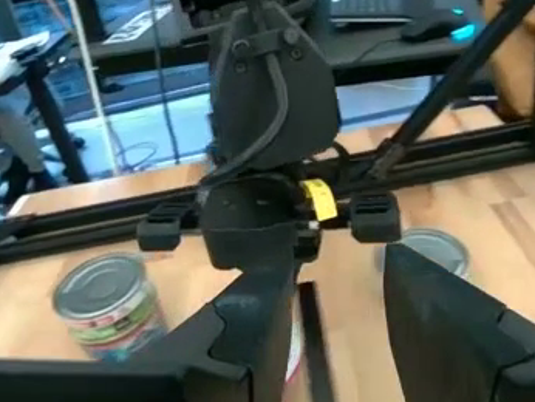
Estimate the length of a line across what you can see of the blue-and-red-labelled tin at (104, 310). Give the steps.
Physical span ≈ 7.7 cm
Edge pixels: (71, 332), (149, 282)
Span in the image = √((149 - 71)² + (332 - 282)²) = 93 px
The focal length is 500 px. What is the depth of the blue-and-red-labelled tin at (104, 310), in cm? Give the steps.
Distance from the camera = focal length × physical span / span in the image = 500 × 7.7 / 93 = 41.4 cm
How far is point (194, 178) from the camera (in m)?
0.728
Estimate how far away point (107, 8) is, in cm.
101.0
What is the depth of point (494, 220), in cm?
54.2
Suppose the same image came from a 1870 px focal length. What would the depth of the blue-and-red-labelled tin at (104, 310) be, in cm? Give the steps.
Distance from the camera = focal length × physical span / span in the image = 1870 × 7.7 / 93 = 154.8 cm
